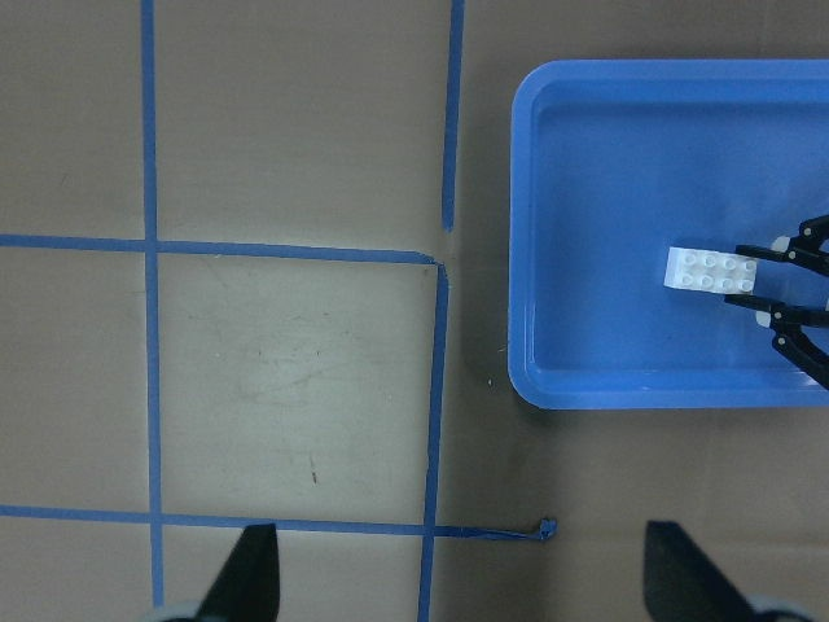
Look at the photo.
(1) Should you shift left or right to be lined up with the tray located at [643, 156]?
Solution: Right
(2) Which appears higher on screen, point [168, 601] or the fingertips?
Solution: The fingertips
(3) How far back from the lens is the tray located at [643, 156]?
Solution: About 48.0 cm
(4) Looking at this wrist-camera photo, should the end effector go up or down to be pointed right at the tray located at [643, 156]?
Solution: Up
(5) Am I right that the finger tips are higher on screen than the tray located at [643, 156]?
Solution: No
